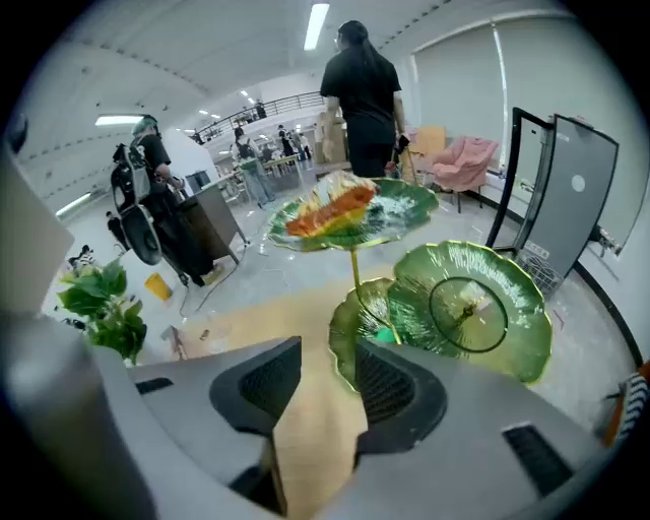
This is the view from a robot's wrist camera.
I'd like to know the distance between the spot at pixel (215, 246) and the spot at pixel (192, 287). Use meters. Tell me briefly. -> Estimated: 0.57 metres.
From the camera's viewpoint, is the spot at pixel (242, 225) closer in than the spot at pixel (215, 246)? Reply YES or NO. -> NO.
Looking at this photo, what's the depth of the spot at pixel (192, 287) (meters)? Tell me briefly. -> 1.31 metres.
